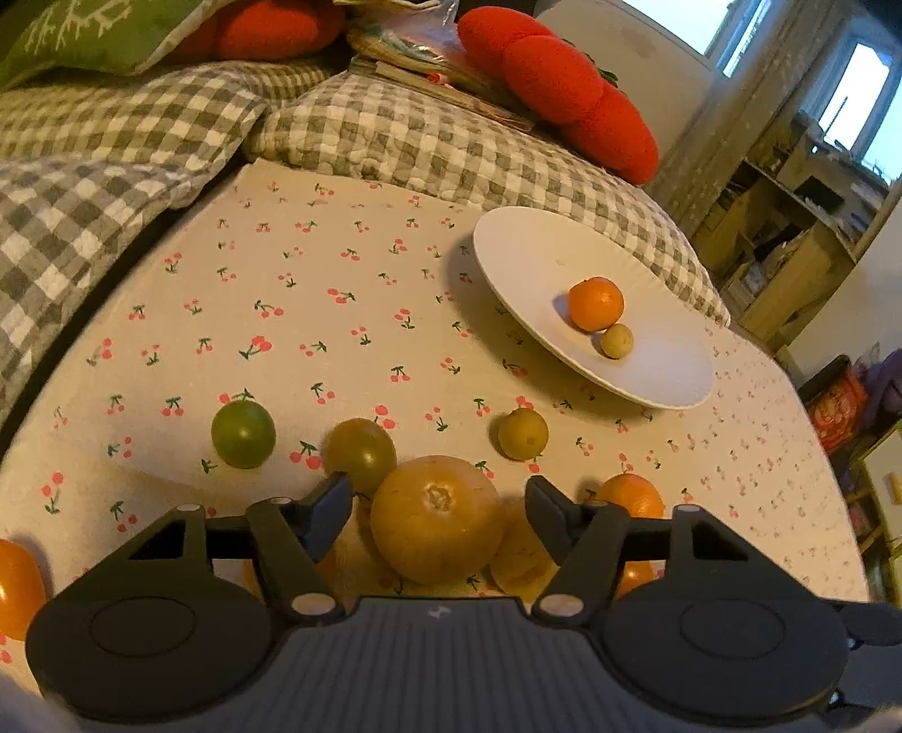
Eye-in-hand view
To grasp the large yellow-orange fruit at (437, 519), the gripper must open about 0.050 meters.
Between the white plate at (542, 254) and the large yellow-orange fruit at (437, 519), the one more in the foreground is the large yellow-orange fruit.
